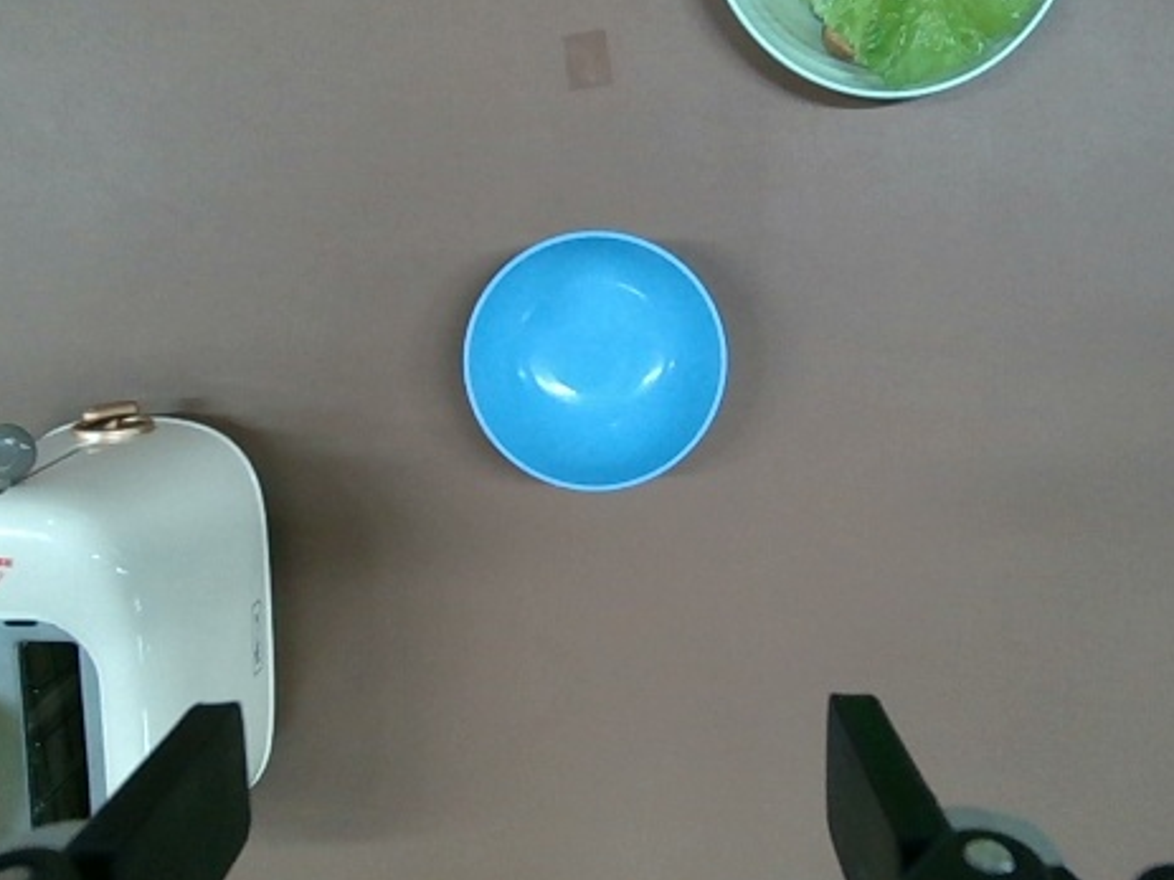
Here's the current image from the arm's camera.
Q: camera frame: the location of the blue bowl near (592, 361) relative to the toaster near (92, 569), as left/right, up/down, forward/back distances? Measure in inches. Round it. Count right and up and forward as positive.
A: (8, 3, 6)
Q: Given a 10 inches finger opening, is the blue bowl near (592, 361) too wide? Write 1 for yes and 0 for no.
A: 0
